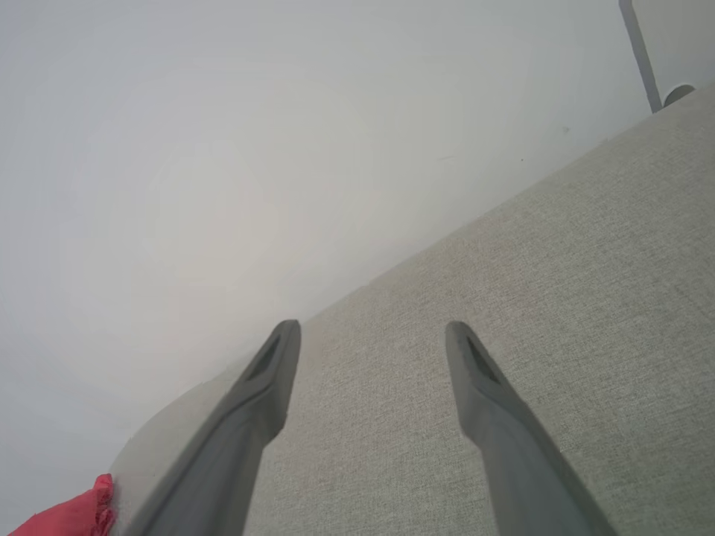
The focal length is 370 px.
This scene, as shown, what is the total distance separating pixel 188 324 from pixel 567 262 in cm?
67.5

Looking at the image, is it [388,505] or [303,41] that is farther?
[303,41]

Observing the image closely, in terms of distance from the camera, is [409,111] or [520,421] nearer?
[520,421]

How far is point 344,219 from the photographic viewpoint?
567mm

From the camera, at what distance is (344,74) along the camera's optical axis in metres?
0.456

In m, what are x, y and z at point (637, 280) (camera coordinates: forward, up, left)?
(0.203, -0.007, -0.158)

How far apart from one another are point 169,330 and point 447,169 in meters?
0.601

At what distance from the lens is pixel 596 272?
0.224 meters

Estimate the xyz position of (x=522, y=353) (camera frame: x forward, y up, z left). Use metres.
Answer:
(0.218, -0.051, -0.098)

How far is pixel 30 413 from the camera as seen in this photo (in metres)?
0.905

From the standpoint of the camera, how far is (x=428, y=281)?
1.105 feet

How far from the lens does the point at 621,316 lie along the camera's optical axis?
19.5 centimetres

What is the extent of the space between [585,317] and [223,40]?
484 millimetres

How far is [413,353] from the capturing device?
277mm

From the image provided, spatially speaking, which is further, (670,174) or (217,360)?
(217,360)

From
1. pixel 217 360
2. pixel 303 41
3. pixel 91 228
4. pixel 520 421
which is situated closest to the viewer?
pixel 520 421

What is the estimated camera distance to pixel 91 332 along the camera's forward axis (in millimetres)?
754

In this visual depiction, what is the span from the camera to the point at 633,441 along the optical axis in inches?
6.08

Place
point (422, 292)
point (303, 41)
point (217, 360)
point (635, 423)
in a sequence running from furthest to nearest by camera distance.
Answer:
point (217, 360)
point (303, 41)
point (422, 292)
point (635, 423)

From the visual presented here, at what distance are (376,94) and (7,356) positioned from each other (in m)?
0.979

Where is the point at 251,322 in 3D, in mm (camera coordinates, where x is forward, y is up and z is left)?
(705, -104, 200)

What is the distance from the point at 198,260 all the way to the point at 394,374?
476mm

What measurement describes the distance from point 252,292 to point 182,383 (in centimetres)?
31.0
